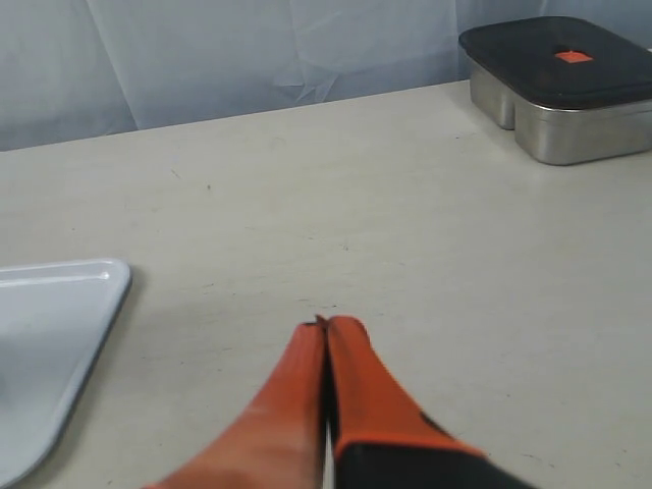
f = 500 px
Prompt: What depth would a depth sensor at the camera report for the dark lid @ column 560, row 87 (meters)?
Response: 0.453

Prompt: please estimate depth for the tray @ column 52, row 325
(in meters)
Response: 0.376

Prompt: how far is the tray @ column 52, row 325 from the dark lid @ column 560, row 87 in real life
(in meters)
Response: 0.464

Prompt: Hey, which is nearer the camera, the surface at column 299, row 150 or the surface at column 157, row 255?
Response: surface at column 157, row 255

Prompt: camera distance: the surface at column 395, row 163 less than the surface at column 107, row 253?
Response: Nope

